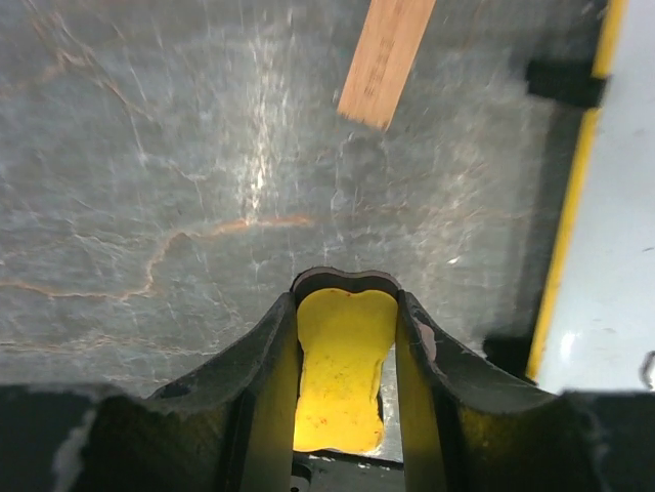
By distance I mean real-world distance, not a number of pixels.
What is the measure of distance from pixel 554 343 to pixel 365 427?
0.409 feet

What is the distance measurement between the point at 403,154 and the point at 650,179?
0.10 meters

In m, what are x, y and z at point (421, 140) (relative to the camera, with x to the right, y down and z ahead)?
(0.046, -0.051, 0.212)

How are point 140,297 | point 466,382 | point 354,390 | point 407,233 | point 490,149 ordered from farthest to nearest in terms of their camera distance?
1. point 140,297
2. point 407,233
3. point 490,149
4. point 354,390
5. point 466,382

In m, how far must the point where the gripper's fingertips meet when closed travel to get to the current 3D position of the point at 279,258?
0.10

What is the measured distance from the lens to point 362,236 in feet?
0.77

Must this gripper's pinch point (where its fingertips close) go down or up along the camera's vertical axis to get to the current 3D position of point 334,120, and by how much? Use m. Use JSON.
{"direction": "up", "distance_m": 0.079}

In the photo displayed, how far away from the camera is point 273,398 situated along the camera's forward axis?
0.299 ft

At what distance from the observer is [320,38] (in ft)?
0.64

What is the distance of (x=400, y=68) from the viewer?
0.18m

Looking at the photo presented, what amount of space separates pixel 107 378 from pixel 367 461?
181 millimetres

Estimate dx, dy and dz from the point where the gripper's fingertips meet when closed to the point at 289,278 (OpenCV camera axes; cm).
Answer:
(-2.8, -0.1, 9.9)

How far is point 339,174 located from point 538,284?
0.13m

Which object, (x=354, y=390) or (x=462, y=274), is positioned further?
(x=462, y=274)

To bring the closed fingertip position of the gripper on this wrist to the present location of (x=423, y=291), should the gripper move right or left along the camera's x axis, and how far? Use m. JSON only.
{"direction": "right", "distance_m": 0.047}

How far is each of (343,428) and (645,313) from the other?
0.469 ft

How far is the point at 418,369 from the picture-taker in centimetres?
9.2

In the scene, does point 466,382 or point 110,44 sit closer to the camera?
point 466,382

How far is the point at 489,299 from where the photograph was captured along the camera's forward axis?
0.811 feet

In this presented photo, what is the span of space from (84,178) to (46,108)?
0.04 m

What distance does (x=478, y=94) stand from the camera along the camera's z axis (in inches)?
7.94

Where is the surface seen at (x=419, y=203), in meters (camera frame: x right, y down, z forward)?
(0.048, -0.022, 0.226)

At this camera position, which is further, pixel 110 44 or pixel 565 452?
pixel 110 44

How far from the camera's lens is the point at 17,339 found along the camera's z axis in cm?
27.6

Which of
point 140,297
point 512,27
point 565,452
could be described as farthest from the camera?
point 140,297

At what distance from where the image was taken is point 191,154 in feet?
0.73

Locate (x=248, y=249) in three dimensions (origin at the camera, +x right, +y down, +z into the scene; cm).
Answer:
(-4.2, 0.2, 24.2)
